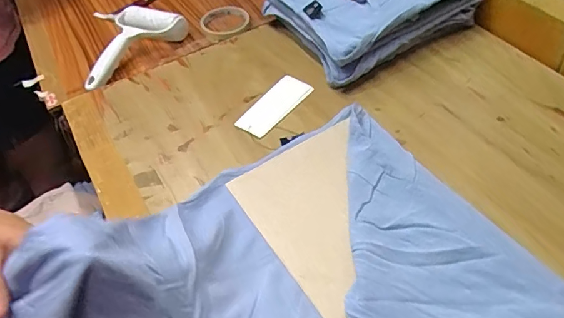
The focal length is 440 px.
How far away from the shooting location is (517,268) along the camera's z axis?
16.33 inches

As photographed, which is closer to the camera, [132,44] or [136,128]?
[136,128]

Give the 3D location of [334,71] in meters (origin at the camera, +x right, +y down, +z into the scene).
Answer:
(0.071, -0.119, 0.604)

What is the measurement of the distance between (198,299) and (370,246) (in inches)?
7.09

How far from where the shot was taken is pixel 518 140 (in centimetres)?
54.0

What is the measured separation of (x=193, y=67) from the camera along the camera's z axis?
678 millimetres

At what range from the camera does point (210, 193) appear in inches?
19.78

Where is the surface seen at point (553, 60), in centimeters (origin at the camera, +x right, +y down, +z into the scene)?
(37.9, -13.7, 61.7)

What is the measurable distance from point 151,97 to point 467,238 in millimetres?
450

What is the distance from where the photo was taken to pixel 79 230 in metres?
0.273

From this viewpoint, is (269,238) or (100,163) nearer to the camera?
(269,238)

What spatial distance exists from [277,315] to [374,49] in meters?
0.385

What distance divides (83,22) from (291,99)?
0.500m

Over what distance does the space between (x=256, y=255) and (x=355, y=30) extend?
321 mm

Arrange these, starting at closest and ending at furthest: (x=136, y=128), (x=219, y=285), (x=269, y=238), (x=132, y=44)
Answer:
(x=219, y=285) < (x=269, y=238) < (x=136, y=128) < (x=132, y=44)

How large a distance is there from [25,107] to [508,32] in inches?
36.66

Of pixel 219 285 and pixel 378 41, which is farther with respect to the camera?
pixel 378 41

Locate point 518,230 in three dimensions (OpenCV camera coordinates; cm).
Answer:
(25.0, 7.5, 46.7)

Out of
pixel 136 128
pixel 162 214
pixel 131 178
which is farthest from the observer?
pixel 136 128

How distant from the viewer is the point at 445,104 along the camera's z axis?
58.9cm

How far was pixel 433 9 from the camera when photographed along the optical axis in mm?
628

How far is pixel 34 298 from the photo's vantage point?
0.265 metres

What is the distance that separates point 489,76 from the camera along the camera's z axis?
0.620 m
